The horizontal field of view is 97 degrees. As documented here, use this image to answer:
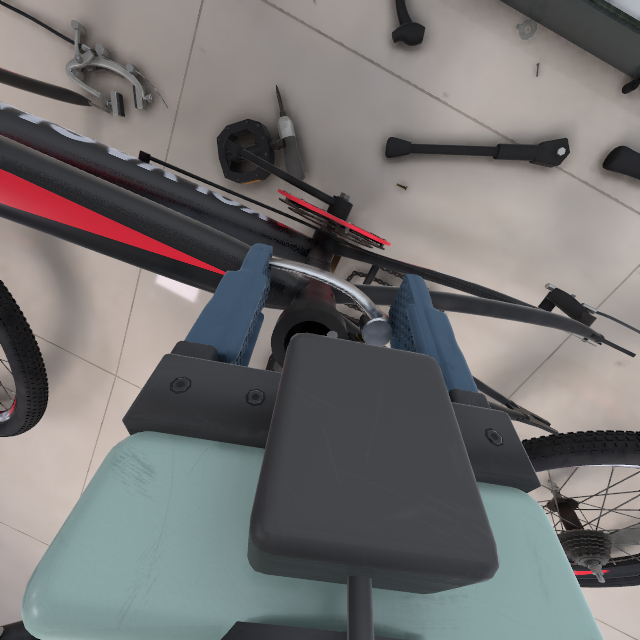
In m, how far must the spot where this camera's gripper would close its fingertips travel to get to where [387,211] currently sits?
0.40

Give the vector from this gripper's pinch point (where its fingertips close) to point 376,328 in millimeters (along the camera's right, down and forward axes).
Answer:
(21, 26, -8)

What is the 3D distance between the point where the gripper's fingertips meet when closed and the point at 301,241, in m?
0.26

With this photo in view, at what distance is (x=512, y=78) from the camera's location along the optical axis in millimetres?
422

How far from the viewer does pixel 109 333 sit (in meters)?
0.66

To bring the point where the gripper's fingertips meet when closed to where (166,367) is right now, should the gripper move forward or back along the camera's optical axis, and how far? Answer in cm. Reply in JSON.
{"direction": "back", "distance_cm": 8.7}

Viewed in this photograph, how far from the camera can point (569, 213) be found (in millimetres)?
466

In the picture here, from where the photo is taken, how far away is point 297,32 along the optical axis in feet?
1.44

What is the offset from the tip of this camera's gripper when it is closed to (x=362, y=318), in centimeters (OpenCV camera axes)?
(1.6, 2.1, 0.1)

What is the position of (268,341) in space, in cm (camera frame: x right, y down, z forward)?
(-11.1, 4.6, 61.2)

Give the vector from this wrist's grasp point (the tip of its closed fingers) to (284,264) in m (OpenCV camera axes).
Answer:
(-0.025, -0.006, -0.018)

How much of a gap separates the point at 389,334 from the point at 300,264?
59 mm

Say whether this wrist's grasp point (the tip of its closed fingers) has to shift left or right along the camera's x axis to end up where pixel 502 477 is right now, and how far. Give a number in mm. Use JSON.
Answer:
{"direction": "right", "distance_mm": 33}

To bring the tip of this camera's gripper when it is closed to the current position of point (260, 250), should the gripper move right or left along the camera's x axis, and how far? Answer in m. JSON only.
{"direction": "left", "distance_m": 0.037}

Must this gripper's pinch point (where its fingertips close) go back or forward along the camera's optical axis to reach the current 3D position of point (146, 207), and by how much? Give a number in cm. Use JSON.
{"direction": "forward", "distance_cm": 2.0}

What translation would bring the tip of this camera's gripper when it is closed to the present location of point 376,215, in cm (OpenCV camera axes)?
(9.3, -16.5, 34.8)

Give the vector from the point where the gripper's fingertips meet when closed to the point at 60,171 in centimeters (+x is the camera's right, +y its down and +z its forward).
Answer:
(-15.8, -6.5, 0.8)

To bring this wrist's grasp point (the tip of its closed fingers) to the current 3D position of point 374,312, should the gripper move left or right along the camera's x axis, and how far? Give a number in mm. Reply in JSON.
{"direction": "right", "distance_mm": 20}
